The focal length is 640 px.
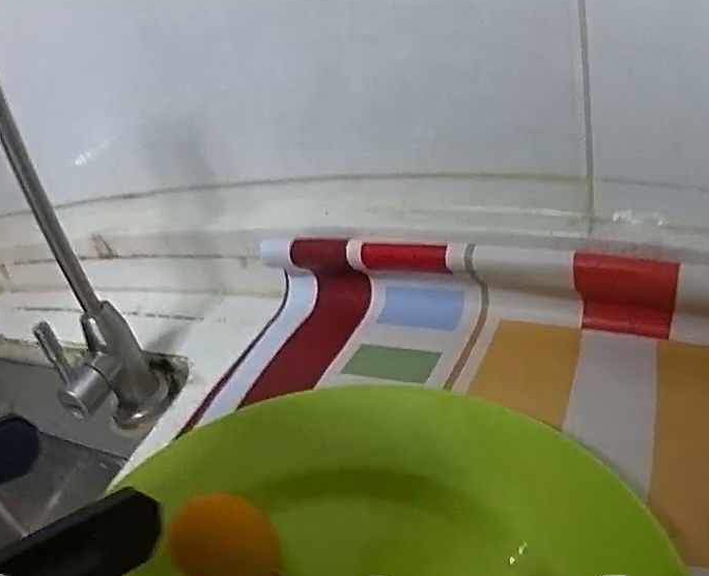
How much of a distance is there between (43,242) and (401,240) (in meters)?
0.309

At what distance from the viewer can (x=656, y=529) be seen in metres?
0.155

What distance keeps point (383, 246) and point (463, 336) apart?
55 mm

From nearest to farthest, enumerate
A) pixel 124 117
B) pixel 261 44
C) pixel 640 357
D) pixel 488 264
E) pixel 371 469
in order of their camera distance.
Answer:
pixel 371 469 < pixel 640 357 < pixel 488 264 < pixel 261 44 < pixel 124 117

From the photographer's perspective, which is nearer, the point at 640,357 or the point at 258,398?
the point at 640,357

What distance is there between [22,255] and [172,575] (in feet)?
1.189

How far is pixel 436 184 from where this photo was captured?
288mm

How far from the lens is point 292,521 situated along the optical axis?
0.210 meters

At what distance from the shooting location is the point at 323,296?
332mm

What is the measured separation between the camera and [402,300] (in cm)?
30.8

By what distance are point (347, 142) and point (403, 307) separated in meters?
0.084

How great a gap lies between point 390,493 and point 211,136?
216mm

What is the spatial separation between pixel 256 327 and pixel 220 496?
0.491ft

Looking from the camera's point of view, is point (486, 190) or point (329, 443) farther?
point (486, 190)

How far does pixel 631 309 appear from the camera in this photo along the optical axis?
250mm

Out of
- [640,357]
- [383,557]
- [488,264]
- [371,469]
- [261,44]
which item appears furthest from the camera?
[261,44]

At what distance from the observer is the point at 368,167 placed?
30.1 centimetres

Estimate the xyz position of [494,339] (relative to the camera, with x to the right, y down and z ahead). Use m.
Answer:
(0.061, 0.022, 0.274)

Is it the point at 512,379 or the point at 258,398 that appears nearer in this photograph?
the point at 512,379

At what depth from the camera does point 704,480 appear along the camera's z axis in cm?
18.4

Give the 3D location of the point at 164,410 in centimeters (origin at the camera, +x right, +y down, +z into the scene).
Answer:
(-10.1, 5.9, 32.0)

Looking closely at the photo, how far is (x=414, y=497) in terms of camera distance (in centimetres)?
20.4

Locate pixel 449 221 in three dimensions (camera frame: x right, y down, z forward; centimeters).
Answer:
(4.1, -3.0, 28.3)
